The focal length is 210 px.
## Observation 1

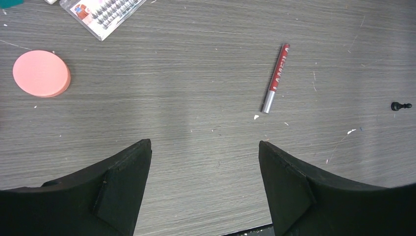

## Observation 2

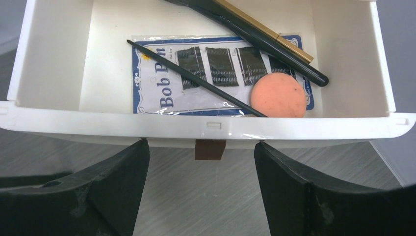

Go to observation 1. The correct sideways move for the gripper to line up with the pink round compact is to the left.
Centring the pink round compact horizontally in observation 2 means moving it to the left.
